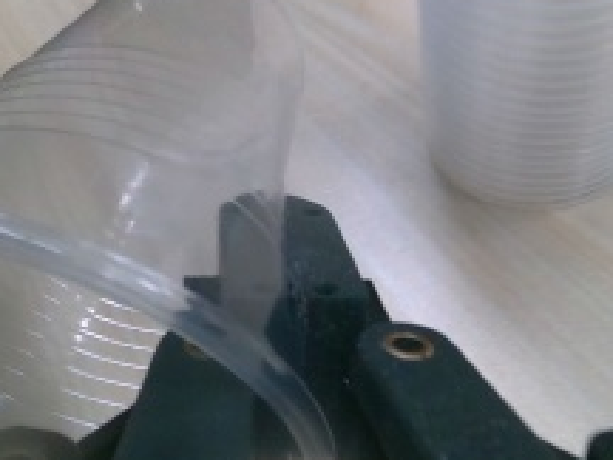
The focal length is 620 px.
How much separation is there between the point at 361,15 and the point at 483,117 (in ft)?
0.36

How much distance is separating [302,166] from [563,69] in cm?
10.4

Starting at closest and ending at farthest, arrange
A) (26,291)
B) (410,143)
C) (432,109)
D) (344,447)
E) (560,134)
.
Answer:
(344,447) < (26,291) < (560,134) < (432,109) < (410,143)

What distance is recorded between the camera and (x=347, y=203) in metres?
0.23

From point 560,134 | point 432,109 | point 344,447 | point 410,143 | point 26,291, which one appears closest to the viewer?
point 344,447

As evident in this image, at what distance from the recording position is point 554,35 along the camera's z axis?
0.15 m

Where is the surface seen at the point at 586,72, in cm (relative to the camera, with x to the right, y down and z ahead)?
(6.8, -3.9, 16.3)

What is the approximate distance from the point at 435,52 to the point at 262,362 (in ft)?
0.45

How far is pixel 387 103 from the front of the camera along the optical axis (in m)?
0.25

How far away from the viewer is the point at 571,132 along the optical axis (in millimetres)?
184

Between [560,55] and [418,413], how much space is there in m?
0.12

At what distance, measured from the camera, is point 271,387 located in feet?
0.24

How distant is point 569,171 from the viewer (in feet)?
0.65

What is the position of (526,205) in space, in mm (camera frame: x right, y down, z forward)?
(71, -8, 216)

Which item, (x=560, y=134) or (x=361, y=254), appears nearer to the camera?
(x=560, y=134)

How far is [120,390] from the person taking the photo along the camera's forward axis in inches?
6.06

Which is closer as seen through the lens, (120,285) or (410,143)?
(120,285)

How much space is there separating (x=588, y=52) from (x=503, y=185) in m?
0.06

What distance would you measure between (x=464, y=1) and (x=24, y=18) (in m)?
0.28

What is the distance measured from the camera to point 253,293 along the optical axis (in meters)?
0.08

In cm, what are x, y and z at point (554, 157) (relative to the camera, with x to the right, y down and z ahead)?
(7.2, -2.2, 19.4)

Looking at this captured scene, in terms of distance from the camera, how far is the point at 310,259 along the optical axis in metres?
0.09
